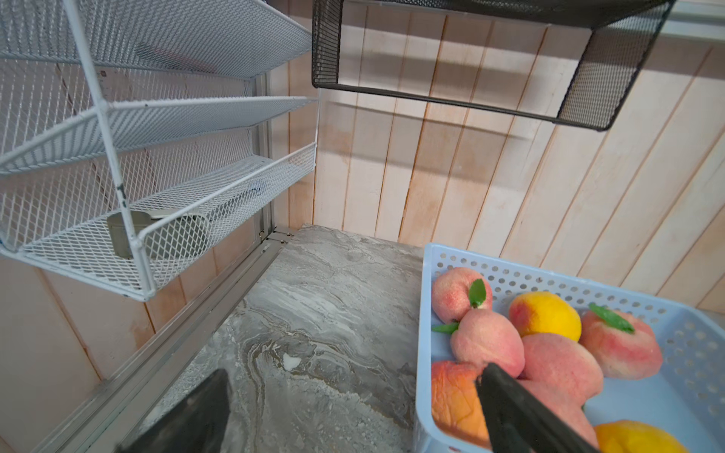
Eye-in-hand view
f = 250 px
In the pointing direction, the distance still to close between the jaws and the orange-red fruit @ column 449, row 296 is 18.3 cm.
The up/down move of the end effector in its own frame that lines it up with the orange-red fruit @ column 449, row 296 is 12.0 cm down.
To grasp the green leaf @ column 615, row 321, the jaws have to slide right.
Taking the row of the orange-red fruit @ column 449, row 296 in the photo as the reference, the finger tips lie below it.
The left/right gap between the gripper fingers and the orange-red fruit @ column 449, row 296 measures 11.5 cm to the right.
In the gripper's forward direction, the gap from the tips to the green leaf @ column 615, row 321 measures 15.3 cm.
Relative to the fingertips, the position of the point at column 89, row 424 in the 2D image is lower.
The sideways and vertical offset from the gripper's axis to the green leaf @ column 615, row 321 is 29.8 cm to the right and 12.9 cm down.
